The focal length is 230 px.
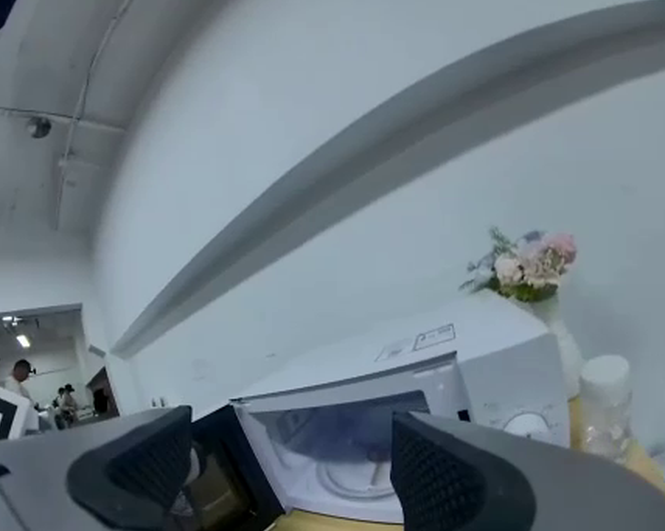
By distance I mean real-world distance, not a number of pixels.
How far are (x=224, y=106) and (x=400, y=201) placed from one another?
784 mm

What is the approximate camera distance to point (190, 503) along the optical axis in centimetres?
19.0

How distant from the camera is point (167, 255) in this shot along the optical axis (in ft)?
3.259

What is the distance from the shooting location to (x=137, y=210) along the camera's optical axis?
119.7 cm

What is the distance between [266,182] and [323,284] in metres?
0.379

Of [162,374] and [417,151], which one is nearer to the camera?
[417,151]

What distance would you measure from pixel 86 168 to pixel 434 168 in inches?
108.32

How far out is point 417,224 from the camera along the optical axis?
0.668 metres

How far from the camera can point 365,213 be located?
73.4 cm

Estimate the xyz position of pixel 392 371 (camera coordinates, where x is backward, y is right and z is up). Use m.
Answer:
(-0.222, 0.063, -0.105)

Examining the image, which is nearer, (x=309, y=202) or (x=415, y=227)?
(x=415, y=227)

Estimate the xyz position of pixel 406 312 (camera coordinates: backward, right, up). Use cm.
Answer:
(-66.5, 21.5, -13.1)

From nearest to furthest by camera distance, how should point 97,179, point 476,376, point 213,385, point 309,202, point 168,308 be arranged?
1. point 476,376
2. point 309,202
3. point 213,385
4. point 168,308
5. point 97,179

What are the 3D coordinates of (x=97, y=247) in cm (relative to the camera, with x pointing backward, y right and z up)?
(-179.9, -251.4, 30.3)

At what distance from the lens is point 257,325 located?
91.5cm

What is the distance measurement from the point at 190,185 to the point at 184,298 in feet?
2.172

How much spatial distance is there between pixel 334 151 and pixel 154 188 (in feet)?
3.535

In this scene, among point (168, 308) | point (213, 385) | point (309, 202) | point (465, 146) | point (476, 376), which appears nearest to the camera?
point (476, 376)

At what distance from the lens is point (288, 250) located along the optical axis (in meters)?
0.856

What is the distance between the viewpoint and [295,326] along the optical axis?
2.720ft

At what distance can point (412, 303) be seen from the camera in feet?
2.166

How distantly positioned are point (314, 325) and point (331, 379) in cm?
54.9

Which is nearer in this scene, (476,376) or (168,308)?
(476,376)
